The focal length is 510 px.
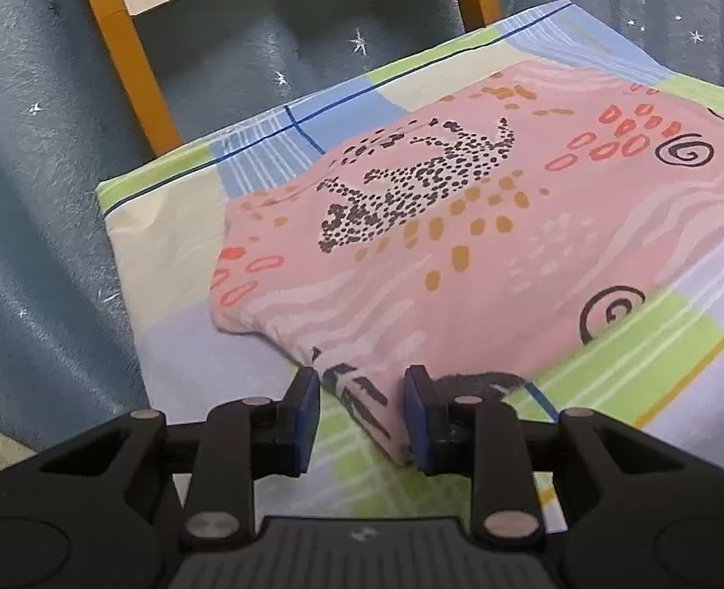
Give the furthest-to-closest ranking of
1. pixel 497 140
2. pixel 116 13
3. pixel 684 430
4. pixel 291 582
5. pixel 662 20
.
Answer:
pixel 662 20
pixel 116 13
pixel 497 140
pixel 684 430
pixel 291 582

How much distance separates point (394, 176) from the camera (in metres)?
0.23

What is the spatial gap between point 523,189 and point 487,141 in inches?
1.77

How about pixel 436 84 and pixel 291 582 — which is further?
pixel 436 84

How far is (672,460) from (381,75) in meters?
0.38

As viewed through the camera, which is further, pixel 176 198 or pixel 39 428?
pixel 39 428

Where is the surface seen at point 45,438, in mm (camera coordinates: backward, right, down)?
(-457, -334, 157)

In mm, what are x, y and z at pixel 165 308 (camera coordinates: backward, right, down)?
(-235, -94, 7)

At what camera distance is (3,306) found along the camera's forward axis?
42.9 centimetres

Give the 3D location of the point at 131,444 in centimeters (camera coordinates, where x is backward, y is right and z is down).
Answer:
(-8.6, -4.2, 2.8)

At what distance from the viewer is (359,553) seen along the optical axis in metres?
0.06

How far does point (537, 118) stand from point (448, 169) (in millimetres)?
64

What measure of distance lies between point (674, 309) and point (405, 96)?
0.28 meters

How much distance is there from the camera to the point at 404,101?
1.181 ft

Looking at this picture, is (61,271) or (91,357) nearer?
(61,271)

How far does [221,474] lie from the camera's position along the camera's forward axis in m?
0.08

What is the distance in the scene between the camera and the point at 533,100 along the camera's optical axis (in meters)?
0.26

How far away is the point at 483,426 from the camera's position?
96 millimetres

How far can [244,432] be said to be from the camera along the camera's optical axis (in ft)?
0.31

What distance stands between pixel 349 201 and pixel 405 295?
0.226 ft

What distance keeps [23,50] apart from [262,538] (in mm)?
406

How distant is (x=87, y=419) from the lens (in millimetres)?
528

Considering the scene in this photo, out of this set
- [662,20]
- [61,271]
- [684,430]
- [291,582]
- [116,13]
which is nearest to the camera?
[291,582]
